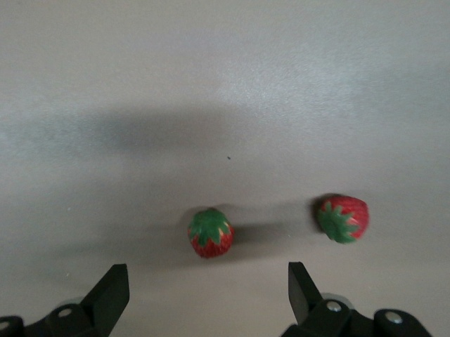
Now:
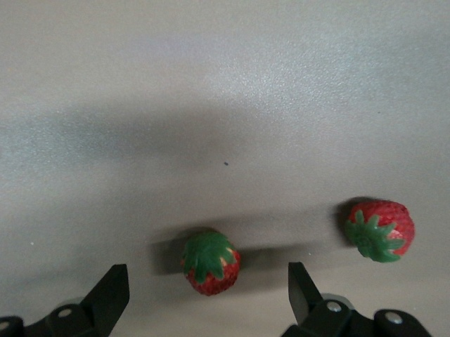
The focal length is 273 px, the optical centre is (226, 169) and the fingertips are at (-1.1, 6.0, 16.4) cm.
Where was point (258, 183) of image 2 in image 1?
[252, 176]
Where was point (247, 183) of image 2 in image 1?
[244, 175]
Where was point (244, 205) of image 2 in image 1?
[240, 192]
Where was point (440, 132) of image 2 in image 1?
[397, 147]
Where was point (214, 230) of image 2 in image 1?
[215, 209]
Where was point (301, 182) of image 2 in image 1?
[287, 177]
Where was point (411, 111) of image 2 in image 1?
[376, 129]
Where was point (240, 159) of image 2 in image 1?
[240, 155]
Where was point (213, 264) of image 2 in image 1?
[213, 232]
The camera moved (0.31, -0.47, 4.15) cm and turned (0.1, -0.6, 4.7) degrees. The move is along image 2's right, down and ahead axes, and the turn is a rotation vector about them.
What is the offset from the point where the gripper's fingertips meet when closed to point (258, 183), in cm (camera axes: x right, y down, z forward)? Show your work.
Same point in image 1: (252, 176)
Lens distortion: small
Without the rotation = (252, 176) rotated by (-0.1, 0.6, -4.7) degrees = (255, 174)
Shift in y = 174 − 183 = -9 px, too small to triangulate
Depth by eye ≈ 15.3 cm
Right of the camera = (x − centre x) × depth ÷ focal length = (258 − 226) × 15.3 ÷ 273 = 1.8 cm
Down from the camera = (y − centre y) × depth ÷ focal length = (183 − 169) × 15.3 ÷ 273 = 0.8 cm
Offset = (right, down, depth) − fingertips = (1.8, 0.8, 15.3) − (-1.1, 6.0, 16.4) = (2.9, -5.2, -1.1) cm
Between the fingers? no
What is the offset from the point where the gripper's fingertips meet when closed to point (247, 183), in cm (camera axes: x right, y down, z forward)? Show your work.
Same point in image 1: (244, 175)
Lens distortion: small
Without the rotation = (244, 175) rotated by (-0.1, 0.6, -4.7) degrees = (247, 174)
Shift in y = 174 − 183 = -9 px, too small to triangulate
Depth by eye ≈ 15.3 cm
Right of the camera = (x − centre x) × depth ÷ focal length = (247 − 226) × 15.3 ÷ 273 = 1.2 cm
Down from the camera = (y − centre y) × depth ÷ focal length = (183 − 169) × 15.3 ÷ 273 = 0.8 cm
Offset = (right, down, depth) − fingertips = (1.2, 0.8, 15.3) − (-1.1, 6.0, 16.4) = (2.3, -5.2, -1.1) cm
Between the fingers? no
